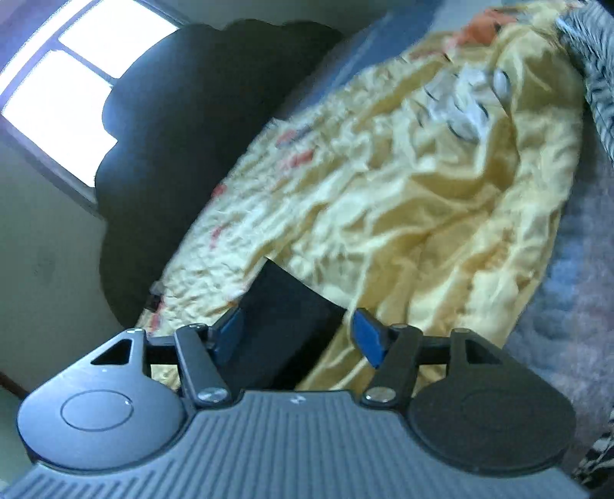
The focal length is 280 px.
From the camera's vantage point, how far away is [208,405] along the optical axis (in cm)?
5.2

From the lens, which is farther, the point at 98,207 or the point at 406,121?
the point at 98,207

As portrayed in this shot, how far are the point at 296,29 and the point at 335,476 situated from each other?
6.491 feet

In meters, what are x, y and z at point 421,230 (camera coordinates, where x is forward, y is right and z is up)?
(0.166, 0.077, 0.007)

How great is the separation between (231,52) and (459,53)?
1.433m

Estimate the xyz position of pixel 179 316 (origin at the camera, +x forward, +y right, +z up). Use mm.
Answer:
(456, -205, -129)

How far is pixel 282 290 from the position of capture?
240 millimetres

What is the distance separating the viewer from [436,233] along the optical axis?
164 mm

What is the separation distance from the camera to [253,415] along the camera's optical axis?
0.160 feet

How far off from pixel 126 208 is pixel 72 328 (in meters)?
0.667

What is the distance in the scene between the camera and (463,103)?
0.626ft

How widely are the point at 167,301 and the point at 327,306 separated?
0.529 metres

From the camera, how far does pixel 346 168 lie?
282mm

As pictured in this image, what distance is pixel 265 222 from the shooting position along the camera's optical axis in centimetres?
36.6

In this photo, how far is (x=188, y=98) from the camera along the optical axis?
47.20 inches

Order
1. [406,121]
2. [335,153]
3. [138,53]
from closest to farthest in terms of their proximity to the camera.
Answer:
1. [406,121]
2. [335,153]
3. [138,53]

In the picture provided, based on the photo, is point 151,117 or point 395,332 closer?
point 395,332

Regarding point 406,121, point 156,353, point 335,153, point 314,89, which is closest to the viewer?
point 156,353

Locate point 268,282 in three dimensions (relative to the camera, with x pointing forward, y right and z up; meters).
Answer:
(0.262, -0.026, -0.038)

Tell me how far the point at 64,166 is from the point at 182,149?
64.1 centimetres

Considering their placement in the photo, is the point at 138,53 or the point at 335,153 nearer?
the point at 335,153

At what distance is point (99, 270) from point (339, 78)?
4.167ft

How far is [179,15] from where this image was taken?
1.162m
